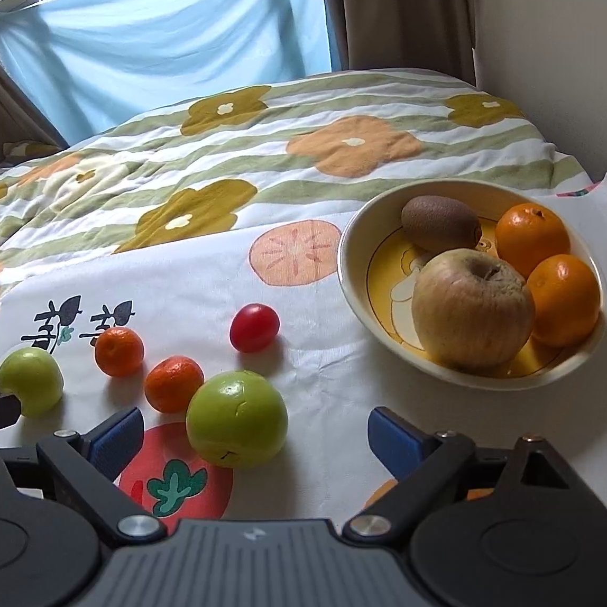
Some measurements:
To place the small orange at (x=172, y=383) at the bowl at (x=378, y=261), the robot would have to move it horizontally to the right in the image.
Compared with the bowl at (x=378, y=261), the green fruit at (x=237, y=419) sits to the left in the photo.
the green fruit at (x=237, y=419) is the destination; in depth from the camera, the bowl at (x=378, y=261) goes closer
